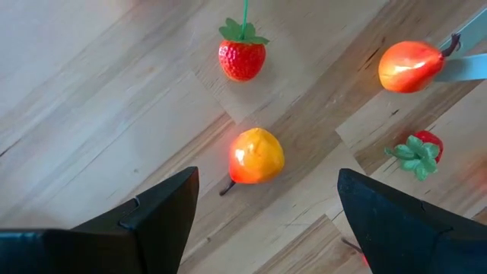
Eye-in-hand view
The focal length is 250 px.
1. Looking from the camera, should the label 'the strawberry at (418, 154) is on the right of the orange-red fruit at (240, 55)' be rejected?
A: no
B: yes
A
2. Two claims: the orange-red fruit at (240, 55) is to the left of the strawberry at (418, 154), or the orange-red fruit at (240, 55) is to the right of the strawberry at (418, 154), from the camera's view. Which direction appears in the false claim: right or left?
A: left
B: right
B
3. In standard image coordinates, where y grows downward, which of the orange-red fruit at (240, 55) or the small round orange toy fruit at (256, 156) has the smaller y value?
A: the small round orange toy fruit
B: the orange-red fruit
B
